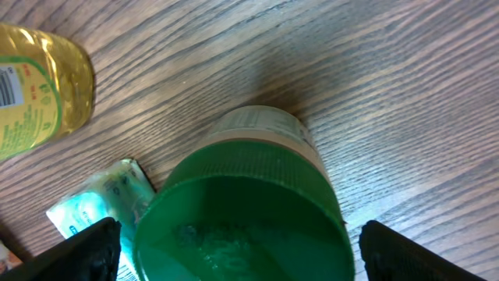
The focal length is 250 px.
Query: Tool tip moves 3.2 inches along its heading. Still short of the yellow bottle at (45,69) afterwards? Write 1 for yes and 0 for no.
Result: 0
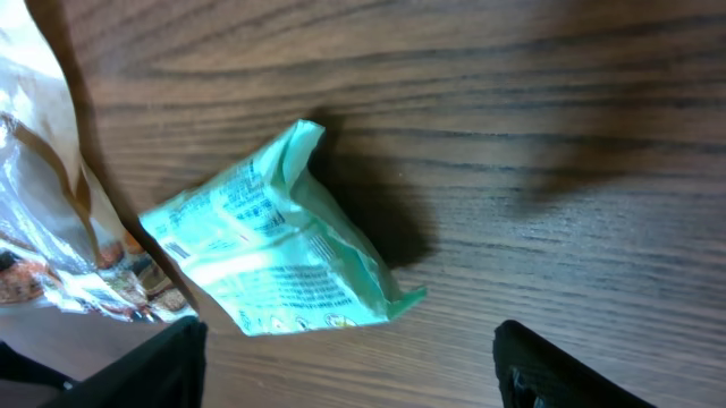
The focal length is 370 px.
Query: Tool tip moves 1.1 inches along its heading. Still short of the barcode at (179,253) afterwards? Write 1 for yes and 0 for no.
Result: 1
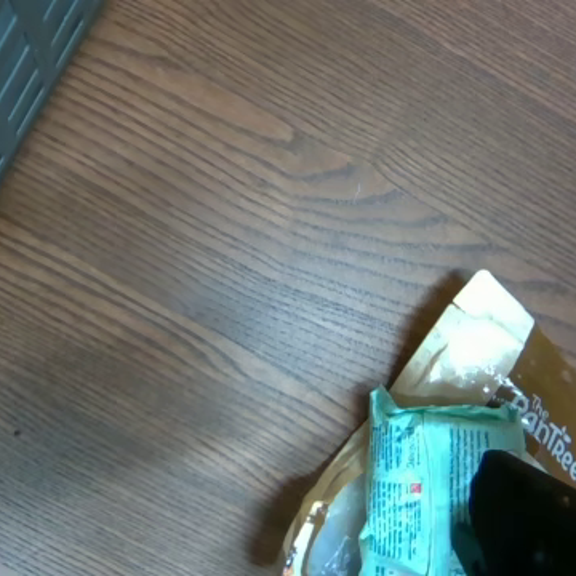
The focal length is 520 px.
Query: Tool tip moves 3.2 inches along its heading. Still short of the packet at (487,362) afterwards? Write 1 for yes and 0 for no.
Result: 1
